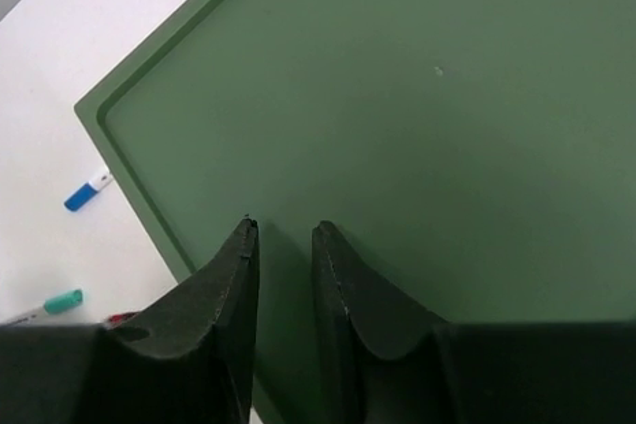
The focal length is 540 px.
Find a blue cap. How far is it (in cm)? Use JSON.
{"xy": [59, 304], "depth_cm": 43.7}
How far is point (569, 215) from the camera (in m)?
0.135
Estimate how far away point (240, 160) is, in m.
0.171
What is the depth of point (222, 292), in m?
0.095
